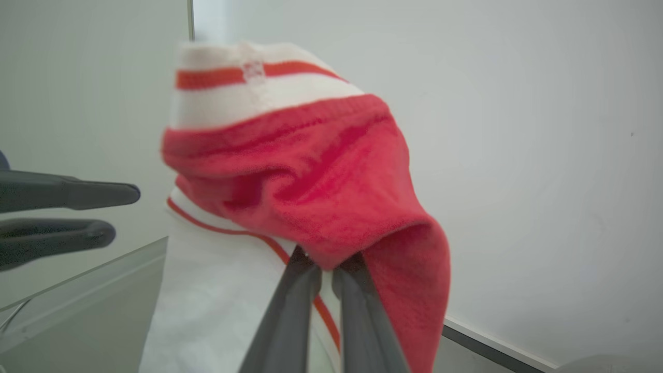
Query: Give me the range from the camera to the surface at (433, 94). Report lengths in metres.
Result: roughly 0.542 metres
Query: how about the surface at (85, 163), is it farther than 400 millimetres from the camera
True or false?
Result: true
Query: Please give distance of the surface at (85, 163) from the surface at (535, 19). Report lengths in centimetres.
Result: roughly 94.1 centimetres
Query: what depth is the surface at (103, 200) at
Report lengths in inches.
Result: roughly 4.9 inches
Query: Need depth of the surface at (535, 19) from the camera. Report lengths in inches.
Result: roughly 16.2 inches
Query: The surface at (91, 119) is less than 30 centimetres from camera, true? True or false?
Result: false
